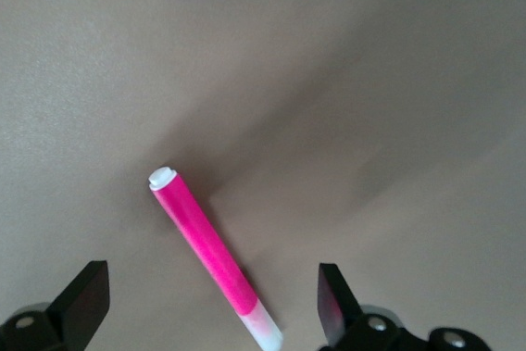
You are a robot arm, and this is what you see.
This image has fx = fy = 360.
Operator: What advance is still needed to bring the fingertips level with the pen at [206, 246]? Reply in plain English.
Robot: Ignoring sideways offset, the pen at [206, 246] is ahead of the fingertips along the approach axis by 2.8 cm.
